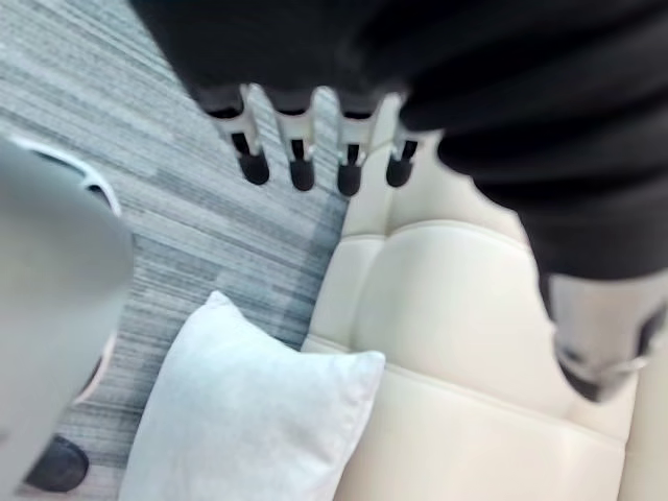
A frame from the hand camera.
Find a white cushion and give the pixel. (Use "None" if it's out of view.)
(252, 419)
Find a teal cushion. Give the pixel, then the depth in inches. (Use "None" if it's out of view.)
None
